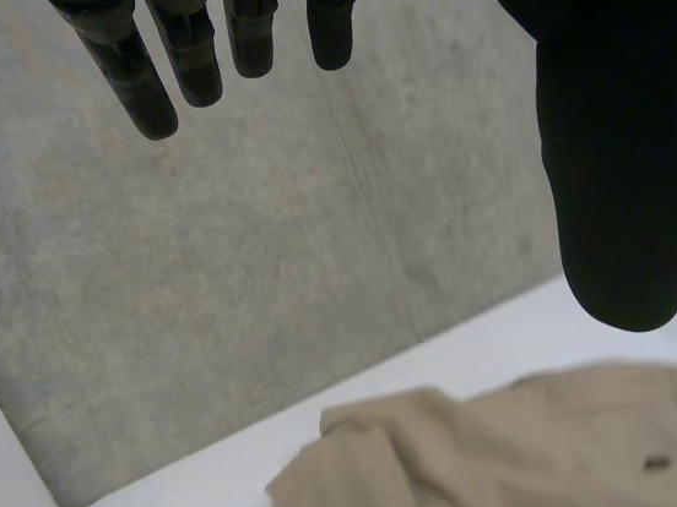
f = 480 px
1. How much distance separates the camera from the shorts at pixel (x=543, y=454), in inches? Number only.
14.4
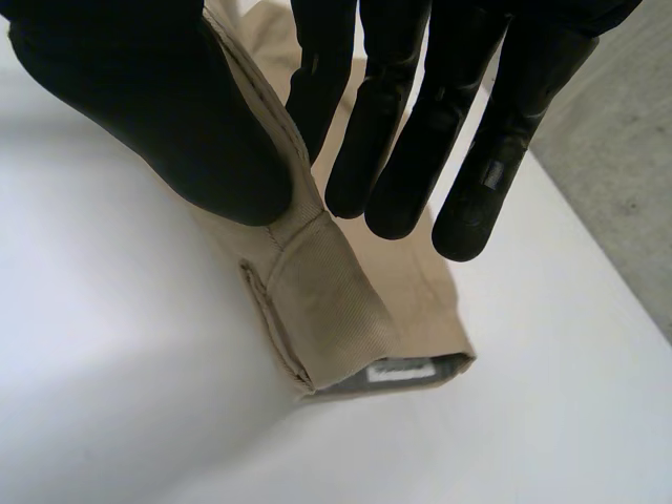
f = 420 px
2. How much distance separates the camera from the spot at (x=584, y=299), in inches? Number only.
24.4
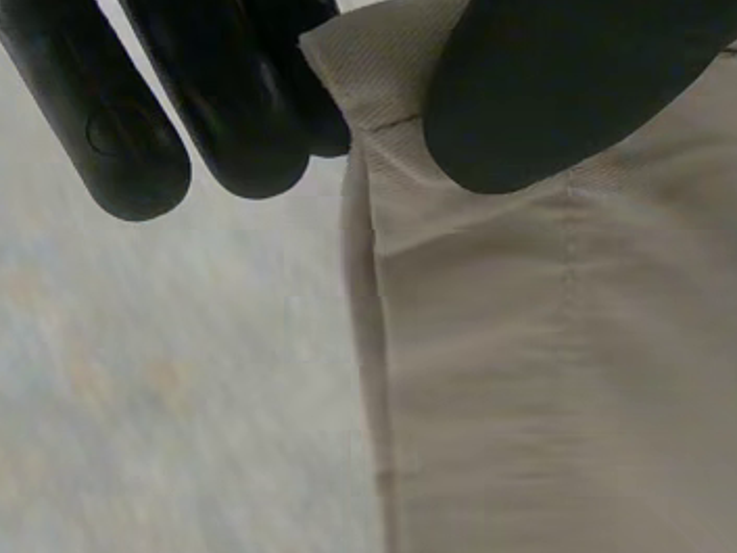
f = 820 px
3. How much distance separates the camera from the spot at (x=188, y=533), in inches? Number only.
26.7
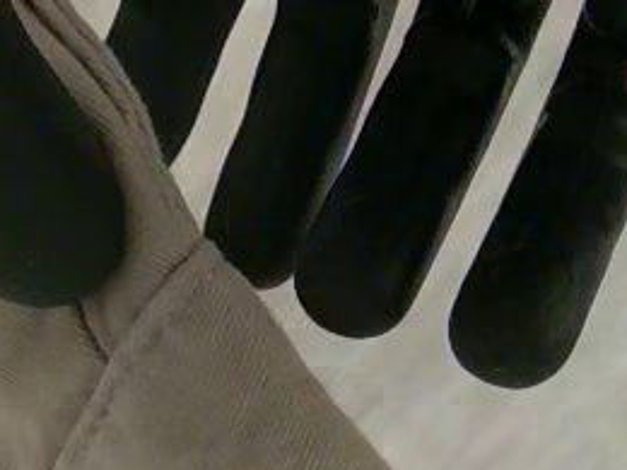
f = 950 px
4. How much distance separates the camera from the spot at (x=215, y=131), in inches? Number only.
29.9
